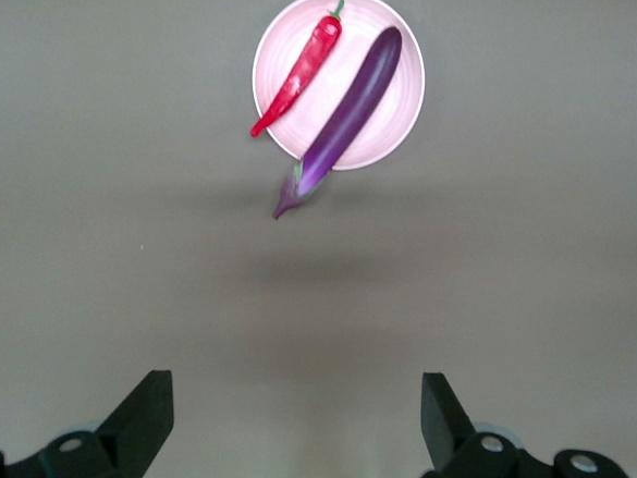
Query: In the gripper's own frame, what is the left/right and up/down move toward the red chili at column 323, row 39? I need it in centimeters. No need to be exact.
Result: Right by 1 cm, then up by 24 cm.
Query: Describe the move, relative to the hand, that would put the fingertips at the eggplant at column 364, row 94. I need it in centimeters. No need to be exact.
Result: Right by 5 cm, then up by 18 cm, then forward by 32 cm.
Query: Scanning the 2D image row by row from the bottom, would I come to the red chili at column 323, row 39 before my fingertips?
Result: No.
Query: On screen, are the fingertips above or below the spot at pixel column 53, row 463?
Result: Above.
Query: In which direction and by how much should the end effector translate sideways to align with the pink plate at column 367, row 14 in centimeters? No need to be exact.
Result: Right by 6 cm.
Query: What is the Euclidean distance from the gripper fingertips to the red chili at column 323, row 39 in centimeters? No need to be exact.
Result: 41 cm.
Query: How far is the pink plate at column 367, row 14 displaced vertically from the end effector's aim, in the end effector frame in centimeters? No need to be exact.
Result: Up by 27 cm.
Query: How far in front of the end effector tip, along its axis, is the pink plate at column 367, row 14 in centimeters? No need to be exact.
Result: 34 cm.
